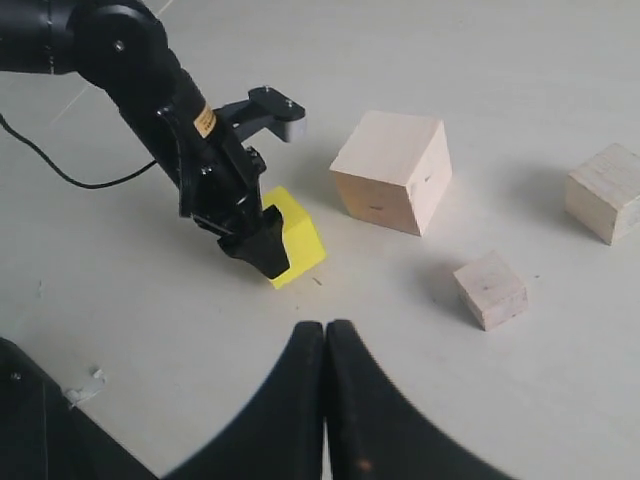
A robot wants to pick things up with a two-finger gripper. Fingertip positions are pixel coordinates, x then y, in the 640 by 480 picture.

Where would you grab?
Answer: [[458, 316], [524, 278]]

